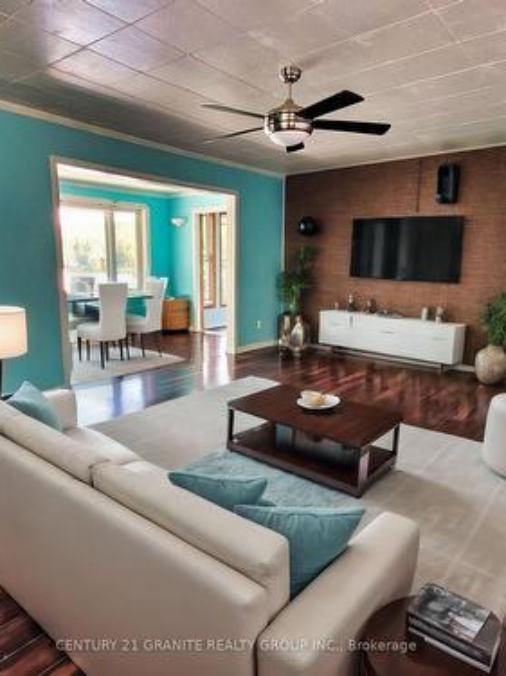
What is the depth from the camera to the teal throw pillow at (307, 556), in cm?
118.8
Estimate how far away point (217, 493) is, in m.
1.325
